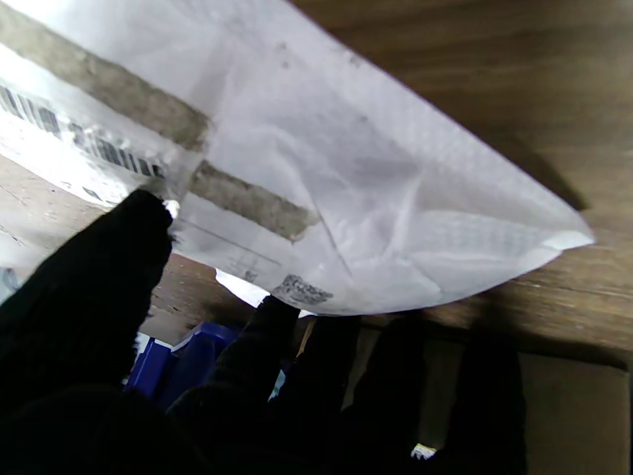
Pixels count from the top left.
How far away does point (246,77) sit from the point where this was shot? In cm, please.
approximately 7.0cm
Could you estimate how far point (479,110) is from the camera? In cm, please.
approximately 6.9cm
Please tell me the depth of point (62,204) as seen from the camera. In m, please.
approximately 0.195m
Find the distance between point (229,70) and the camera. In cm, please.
approximately 7.0cm
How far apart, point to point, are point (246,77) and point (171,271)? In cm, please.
approximately 17.9cm
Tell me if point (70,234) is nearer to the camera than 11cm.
nope
